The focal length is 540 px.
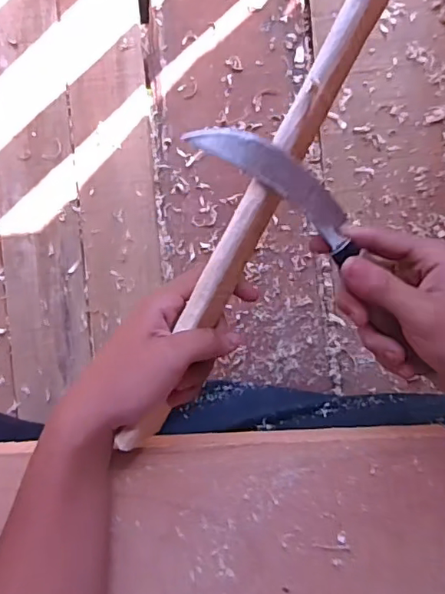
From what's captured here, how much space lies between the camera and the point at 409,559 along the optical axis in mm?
382

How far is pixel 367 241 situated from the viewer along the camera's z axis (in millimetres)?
338

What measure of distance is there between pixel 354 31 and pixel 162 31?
0.322 meters

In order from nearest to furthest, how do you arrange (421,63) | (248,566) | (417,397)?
(248,566) → (417,397) → (421,63)

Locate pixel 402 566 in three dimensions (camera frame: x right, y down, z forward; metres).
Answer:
(0.123, 0.185, 0.382)

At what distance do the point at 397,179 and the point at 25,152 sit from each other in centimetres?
40.3

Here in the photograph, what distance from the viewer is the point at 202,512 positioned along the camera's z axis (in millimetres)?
376

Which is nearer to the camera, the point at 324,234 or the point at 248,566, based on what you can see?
the point at 324,234

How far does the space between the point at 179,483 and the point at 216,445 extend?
3.7 cm

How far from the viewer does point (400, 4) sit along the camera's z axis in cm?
55.9

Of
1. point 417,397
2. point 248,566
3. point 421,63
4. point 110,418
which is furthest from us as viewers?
point 421,63

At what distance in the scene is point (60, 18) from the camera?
1.893ft

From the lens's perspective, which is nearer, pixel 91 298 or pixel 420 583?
pixel 420 583

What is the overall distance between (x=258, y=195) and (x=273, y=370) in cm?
29.7

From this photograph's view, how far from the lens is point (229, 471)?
0.375 m

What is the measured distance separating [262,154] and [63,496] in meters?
0.237

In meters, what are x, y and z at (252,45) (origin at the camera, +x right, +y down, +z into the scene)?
(0.032, -0.269, 0.572)

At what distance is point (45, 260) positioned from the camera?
0.595 m

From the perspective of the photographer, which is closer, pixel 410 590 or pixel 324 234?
pixel 324 234

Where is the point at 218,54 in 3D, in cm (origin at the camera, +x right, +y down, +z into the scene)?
(-0.5, -26.2, 57.5)

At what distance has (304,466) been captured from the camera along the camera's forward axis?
0.374m

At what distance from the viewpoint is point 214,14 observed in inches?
22.61

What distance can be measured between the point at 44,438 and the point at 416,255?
0.254 m
